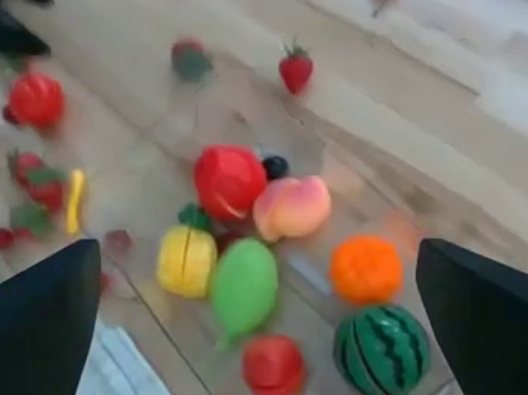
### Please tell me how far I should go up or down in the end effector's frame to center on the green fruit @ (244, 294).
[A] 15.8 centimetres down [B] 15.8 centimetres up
[A] 15.8 centimetres down

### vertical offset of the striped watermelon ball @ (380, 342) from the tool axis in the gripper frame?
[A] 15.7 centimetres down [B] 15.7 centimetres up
[A] 15.7 centimetres down

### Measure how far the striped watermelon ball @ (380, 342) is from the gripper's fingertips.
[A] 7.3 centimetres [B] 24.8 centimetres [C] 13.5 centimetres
[B] 24.8 centimetres

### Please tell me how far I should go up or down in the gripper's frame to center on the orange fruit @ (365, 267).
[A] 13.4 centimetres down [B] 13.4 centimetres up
[A] 13.4 centimetres down

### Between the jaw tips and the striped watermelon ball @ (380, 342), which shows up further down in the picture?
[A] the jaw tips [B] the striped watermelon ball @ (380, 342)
[B] the striped watermelon ball @ (380, 342)

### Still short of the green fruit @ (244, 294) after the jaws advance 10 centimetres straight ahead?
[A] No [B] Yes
[B] Yes

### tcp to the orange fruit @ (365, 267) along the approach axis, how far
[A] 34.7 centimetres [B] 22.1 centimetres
[B] 22.1 centimetres

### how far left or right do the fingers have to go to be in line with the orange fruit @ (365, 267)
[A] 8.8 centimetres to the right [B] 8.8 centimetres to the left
[A] 8.8 centimetres to the right

